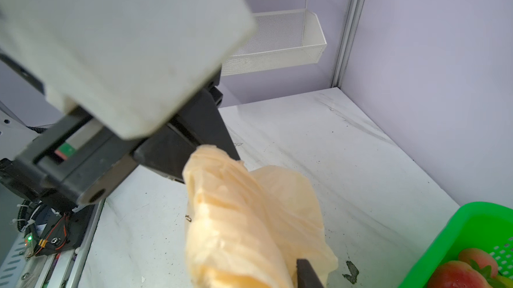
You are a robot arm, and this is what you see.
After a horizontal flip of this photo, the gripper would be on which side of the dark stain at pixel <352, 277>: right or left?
right

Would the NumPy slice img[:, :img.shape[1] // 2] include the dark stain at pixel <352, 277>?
no

